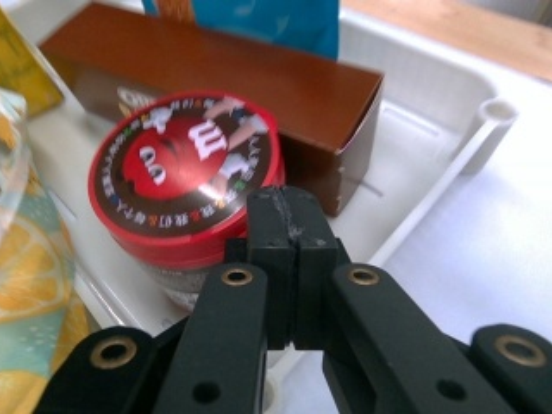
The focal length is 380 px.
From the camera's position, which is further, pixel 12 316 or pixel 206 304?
pixel 12 316

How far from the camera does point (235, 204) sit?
0.101 m

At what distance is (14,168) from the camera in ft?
0.456

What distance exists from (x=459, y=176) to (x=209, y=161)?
0.150m

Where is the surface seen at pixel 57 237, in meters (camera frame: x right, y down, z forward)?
(-0.086, 0.012, 0.143)

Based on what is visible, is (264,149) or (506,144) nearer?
(264,149)

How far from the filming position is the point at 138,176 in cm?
11.7

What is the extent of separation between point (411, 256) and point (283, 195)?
10.8 centimetres

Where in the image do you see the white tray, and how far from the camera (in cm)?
[444,111], 21.8 cm

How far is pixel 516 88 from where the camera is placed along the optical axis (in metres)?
0.239

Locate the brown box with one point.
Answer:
(254, 95)

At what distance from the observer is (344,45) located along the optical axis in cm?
23.5

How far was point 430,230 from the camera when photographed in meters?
0.188

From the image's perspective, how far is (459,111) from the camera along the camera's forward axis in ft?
0.692

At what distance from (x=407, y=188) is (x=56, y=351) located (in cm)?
17.0

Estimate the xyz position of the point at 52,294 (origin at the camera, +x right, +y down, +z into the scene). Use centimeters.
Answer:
(-7.7, 3.0, 12.5)

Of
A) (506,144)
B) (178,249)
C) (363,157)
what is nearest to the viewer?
(178,249)

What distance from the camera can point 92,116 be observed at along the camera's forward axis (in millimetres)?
247

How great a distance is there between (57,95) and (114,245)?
0.427 ft
